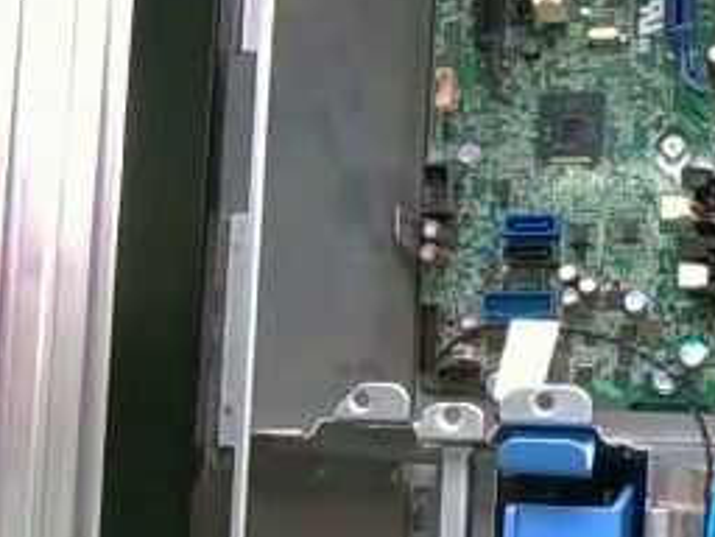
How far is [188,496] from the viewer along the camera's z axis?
206mm

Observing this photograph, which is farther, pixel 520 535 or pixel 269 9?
pixel 269 9

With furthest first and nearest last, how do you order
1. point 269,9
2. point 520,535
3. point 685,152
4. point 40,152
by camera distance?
point 40,152, point 685,152, point 269,9, point 520,535

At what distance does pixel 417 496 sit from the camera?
36.2 cm

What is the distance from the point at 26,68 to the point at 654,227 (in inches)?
10.16

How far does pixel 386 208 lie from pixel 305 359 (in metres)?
0.072

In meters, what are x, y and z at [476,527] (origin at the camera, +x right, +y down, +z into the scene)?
(0.023, 0.050, 0.210)

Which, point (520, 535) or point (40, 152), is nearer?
point (520, 535)

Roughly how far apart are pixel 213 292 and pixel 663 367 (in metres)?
0.162

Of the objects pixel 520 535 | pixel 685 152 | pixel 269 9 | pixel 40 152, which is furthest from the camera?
pixel 40 152

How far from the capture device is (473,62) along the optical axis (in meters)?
0.372

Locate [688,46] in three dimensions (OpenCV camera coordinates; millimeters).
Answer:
(101, -68, 339)

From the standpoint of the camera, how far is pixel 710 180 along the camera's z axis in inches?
12.47

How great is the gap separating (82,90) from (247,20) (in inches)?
9.42

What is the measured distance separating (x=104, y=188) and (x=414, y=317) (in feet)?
0.480

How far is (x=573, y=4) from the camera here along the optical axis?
14.27 inches

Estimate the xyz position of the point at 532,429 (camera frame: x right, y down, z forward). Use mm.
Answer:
(32, 29, 200)

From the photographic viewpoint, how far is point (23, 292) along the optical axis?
44.5 centimetres

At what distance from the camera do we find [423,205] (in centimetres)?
36.2

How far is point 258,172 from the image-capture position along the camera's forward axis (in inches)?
8.70

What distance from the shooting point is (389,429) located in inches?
8.90

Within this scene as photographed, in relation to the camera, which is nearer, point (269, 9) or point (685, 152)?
point (269, 9)

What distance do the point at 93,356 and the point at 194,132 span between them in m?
0.229
